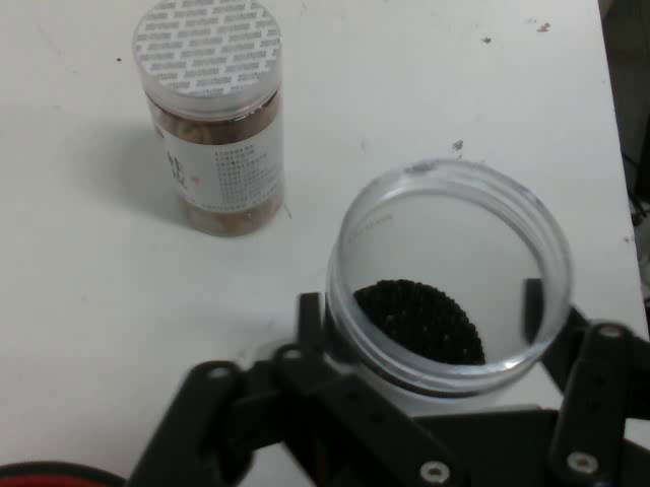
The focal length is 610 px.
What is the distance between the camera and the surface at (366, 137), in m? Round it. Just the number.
0.39
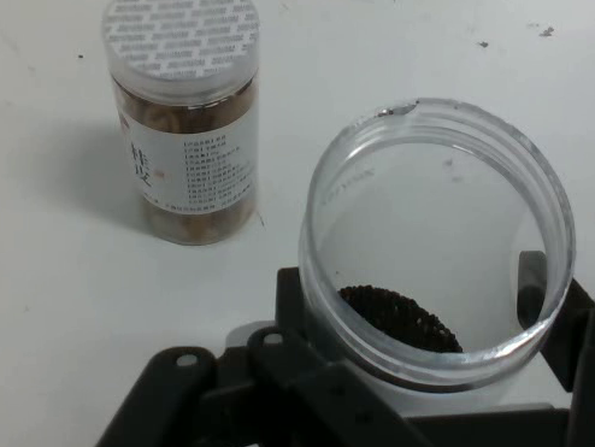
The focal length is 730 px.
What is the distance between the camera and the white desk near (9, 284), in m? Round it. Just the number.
0.35
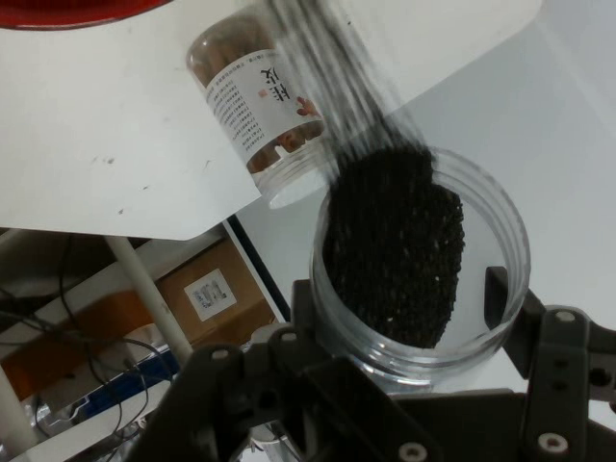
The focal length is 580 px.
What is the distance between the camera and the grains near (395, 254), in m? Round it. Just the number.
0.19
